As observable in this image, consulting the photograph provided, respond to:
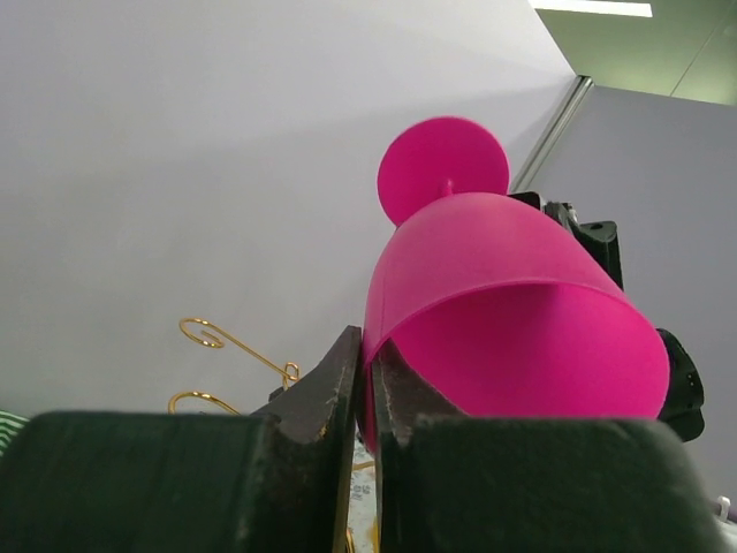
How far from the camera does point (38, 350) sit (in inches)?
21.50

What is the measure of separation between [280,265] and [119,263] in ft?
0.76

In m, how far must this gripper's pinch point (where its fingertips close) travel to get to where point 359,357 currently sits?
0.02

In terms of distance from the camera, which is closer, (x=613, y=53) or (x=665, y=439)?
(x=665, y=439)

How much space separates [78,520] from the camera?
3.0 cm

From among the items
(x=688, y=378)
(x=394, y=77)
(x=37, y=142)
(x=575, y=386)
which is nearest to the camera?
(x=575, y=386)

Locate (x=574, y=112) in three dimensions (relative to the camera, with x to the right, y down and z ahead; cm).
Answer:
(46.0, -38.7, 100.6)

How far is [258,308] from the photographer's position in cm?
72.4

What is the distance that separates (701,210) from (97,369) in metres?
1.03

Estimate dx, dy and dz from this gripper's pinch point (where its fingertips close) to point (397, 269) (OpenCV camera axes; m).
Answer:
(0.012, -0.023, -0.016)

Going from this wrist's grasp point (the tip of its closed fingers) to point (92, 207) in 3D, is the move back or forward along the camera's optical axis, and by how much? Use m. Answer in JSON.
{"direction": "forward", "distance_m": 0.357}

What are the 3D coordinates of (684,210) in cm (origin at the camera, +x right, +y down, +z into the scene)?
(58.6, -13.6, 82.7)

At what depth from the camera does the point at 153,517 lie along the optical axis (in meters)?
0.03

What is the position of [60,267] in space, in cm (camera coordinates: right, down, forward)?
(-36.3, -1.8, 51.6)

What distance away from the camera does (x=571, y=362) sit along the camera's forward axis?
0.511ft

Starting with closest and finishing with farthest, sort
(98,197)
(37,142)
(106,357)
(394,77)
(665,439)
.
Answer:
(665,439) < (37,142) < (98,197) < (106,357) < (394,77)

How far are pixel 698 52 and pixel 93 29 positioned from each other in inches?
120.13

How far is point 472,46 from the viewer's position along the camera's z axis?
75.3cm

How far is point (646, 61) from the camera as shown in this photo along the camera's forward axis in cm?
258.1

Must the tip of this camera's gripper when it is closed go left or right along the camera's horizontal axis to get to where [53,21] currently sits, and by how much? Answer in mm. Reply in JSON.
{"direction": "left", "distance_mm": 293}

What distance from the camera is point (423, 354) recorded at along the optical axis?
172 mm

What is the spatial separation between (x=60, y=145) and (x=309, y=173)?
1.013 ft

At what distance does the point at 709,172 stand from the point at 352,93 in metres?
0.68

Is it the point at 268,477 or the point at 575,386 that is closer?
the point at 268,477

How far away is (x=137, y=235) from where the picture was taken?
55.3 cm

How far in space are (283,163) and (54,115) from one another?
0.882 feet

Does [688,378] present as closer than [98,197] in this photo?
Yes
